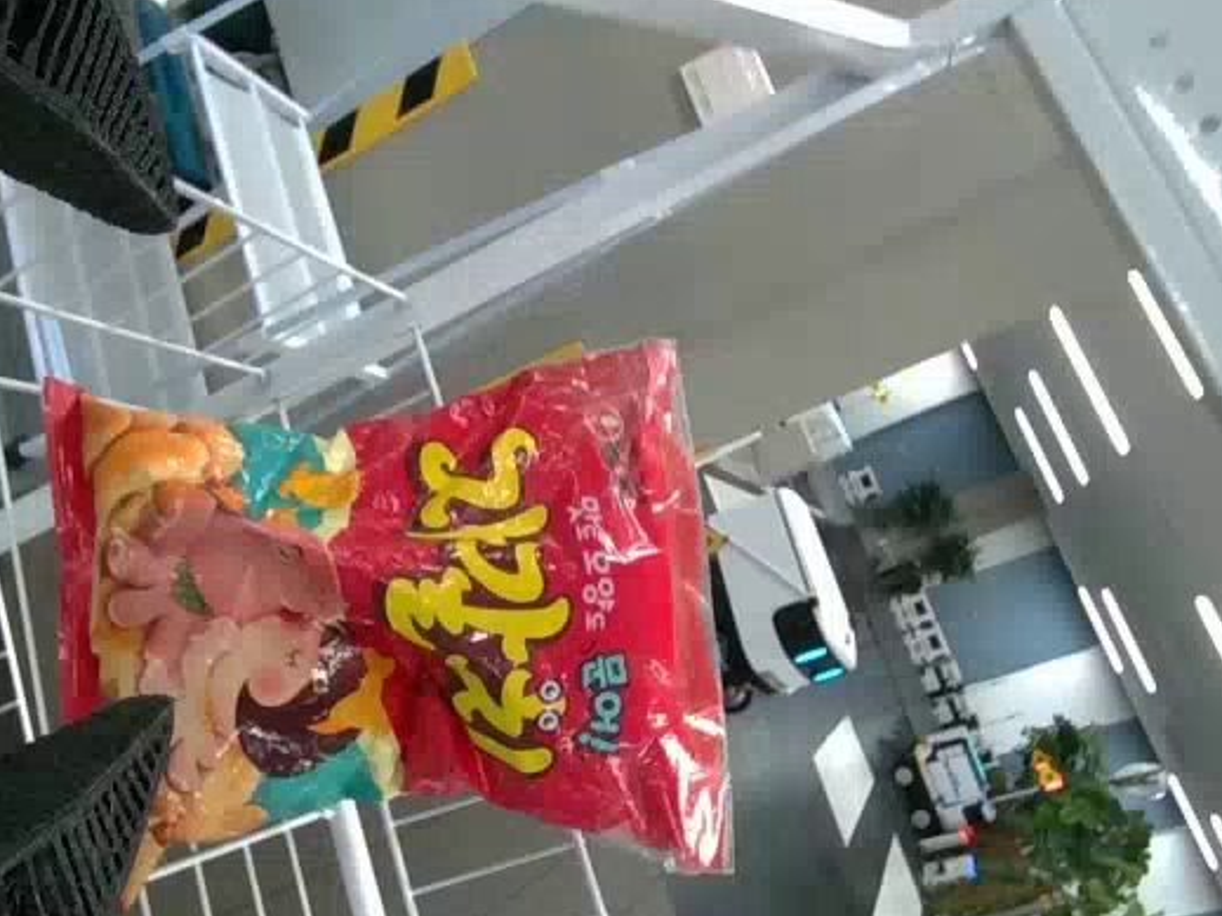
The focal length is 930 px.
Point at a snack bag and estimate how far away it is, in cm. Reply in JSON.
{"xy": [453, 599], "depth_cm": 26.8}
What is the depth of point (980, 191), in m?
1.260
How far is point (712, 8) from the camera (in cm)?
26.2
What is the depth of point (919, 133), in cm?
129.8
